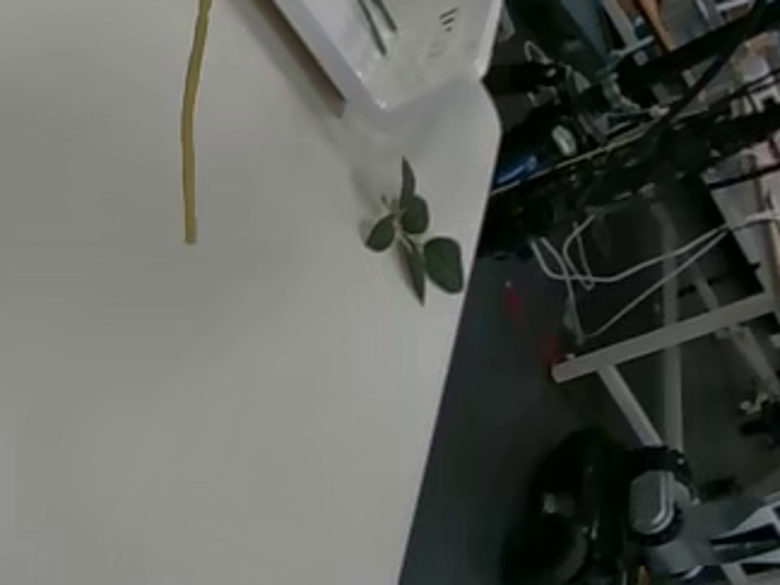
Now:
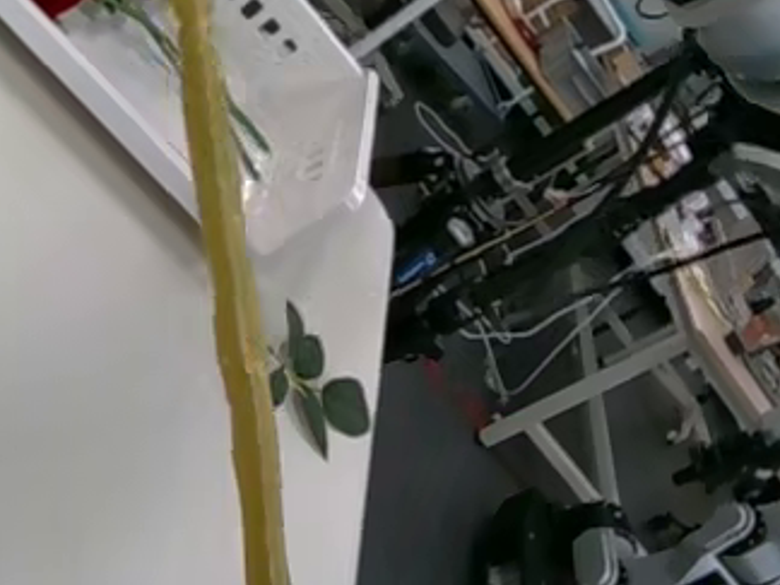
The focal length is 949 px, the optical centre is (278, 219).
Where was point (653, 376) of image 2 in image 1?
[734, 345]
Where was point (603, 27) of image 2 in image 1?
out of view
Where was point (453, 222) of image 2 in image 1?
[558, 131]
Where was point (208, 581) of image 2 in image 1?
[315, 370]
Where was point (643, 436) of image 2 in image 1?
[716, 403]
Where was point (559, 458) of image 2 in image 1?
[628, 404]
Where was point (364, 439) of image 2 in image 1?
[457, 299]
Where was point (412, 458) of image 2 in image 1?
[483, 380]
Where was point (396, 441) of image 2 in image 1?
[468, 362]
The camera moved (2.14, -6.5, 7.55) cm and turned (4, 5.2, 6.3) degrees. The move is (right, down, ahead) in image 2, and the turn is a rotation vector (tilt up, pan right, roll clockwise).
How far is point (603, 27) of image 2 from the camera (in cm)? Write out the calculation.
Same point in image 1: out of view, so can't triangulate
Depth ≈ 369.2 cm
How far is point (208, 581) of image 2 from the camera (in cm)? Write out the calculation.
Same point in image 1: (315, 370)
Lens distortion: small
Corrected for the turn = (315, 370) rotated by (-4, -5.2, -6.3) degrees = (249, 438)
Disparity in y = 438 − 581 = -143 px
Pixels from centre = 438 − 219 = 219 px
Depth = (focal length × move down − pixels from centre × move ahead) ÷ disparity = (949 × (-6.5) − 219 × 7.55) ÷ (-143) = (-6168.5 − 1653.45) ÷ (-143) = -7821.95 ÷ (-143) = 54.7 cm
